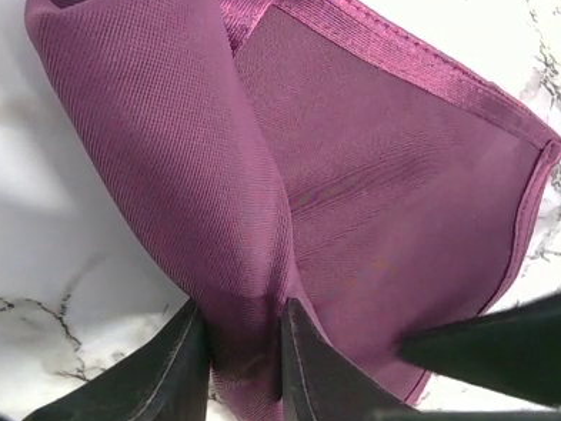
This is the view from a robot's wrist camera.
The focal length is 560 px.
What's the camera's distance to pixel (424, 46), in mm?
164 mm
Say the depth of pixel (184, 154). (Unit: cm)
12.1 cm
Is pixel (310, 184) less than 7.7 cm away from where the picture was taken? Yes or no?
no
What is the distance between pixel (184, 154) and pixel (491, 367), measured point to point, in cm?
15.1 cm
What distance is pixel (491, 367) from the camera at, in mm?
208 mm
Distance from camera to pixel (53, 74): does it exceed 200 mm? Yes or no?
no
